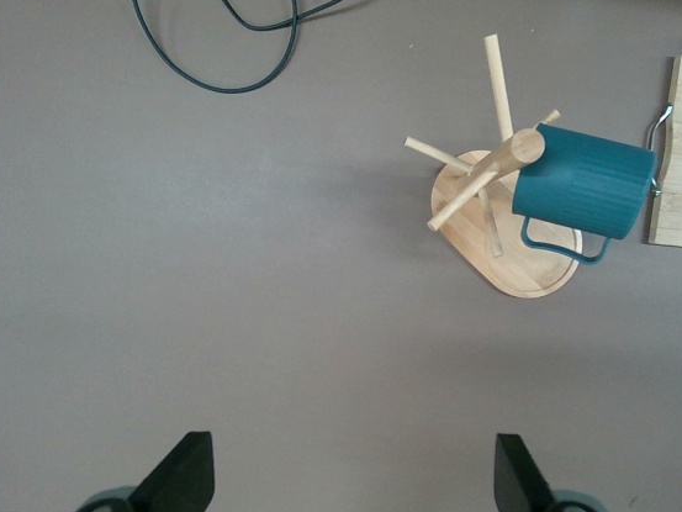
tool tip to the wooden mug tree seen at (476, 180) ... 27.5 cm
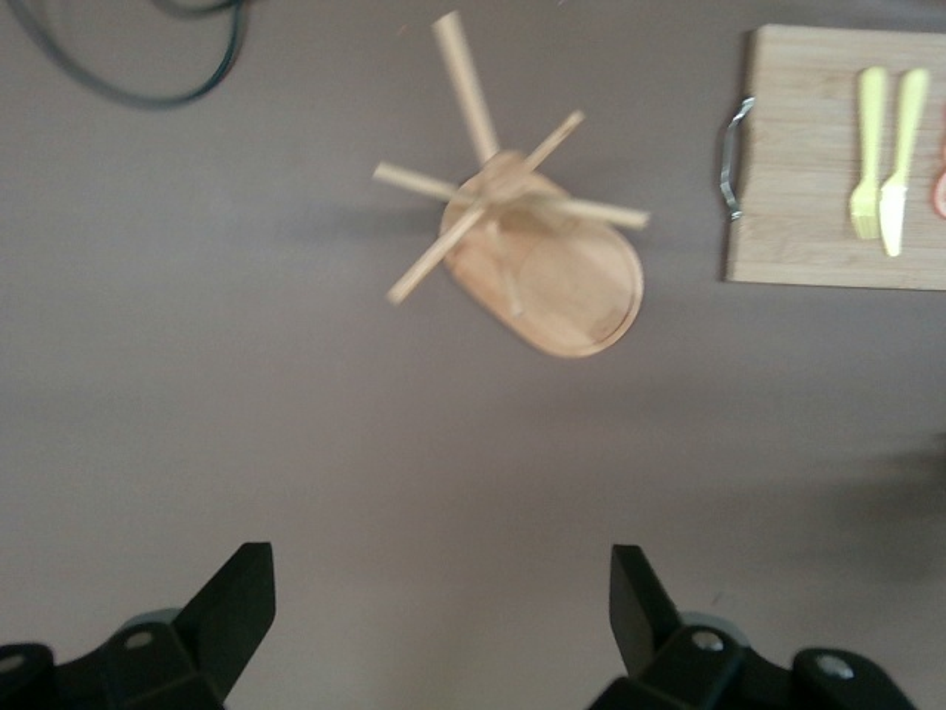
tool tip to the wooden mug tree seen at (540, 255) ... 44.2 cm
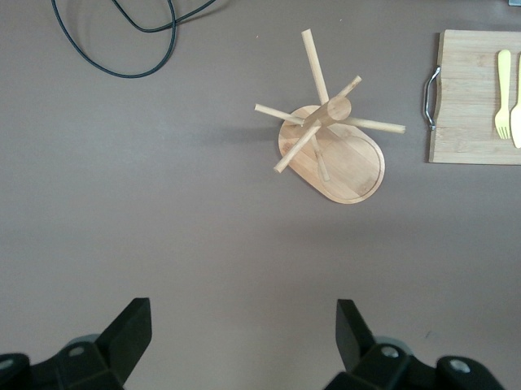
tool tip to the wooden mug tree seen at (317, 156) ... 35.5 cm
